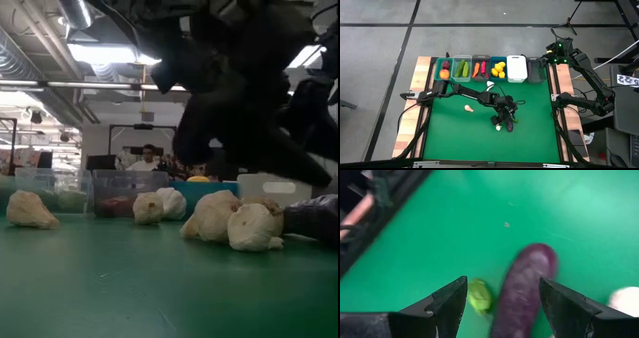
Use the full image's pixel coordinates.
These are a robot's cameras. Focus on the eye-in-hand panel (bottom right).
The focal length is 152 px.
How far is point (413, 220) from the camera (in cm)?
28.0
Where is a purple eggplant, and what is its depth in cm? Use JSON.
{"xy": [524, 292], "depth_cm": 12.8}
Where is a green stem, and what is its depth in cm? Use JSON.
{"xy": [479, 297], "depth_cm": 15.7}
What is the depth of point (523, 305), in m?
0.12
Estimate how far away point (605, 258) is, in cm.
14.9
